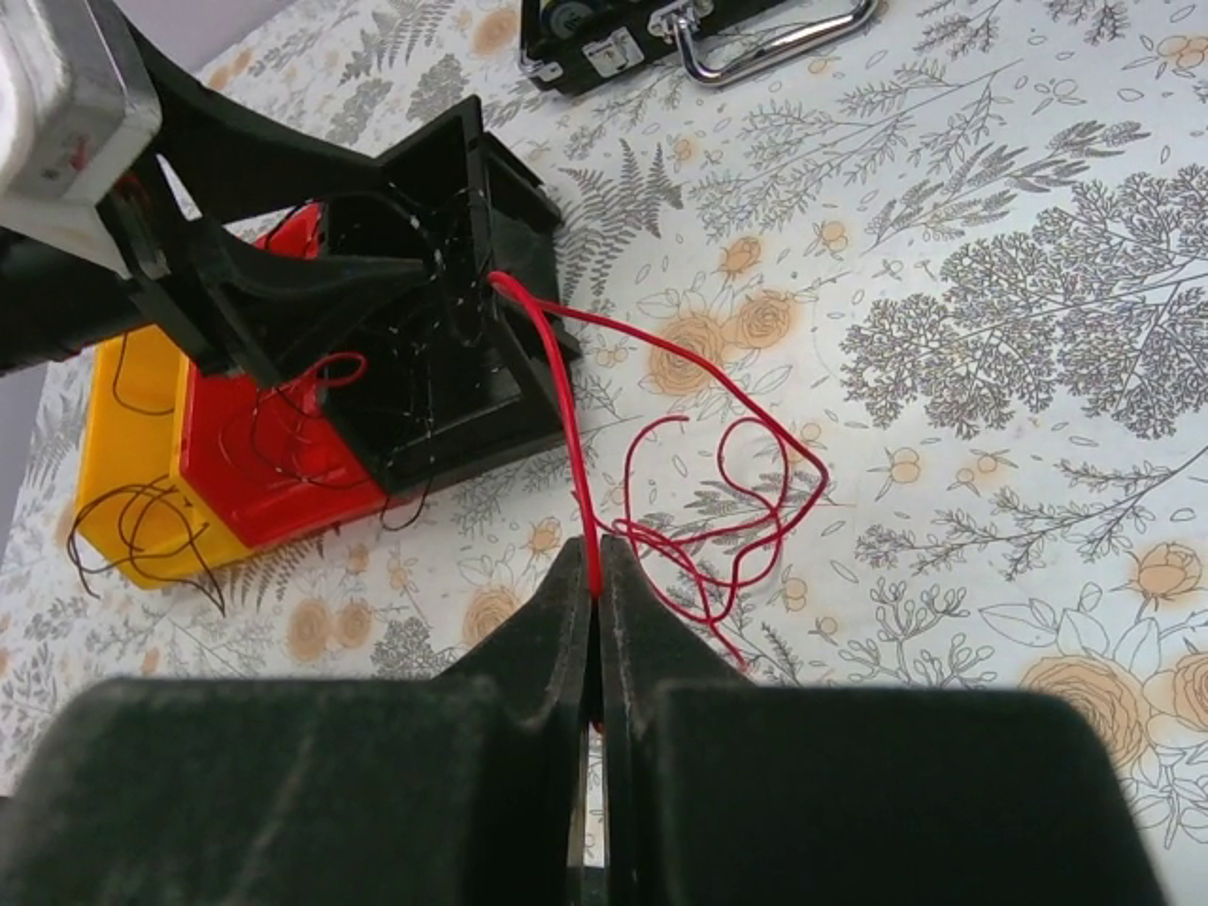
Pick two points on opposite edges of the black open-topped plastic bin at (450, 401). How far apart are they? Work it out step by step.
Real size ≈ 19.4 cm
Edge pixels: (439, 118), (443, 486)
Size in pixels = sqrt((443 - 439)^2 + (486 - 118)^2) = 368 px
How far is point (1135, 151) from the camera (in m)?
0.286
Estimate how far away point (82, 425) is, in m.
0.699
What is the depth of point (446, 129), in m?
0.390
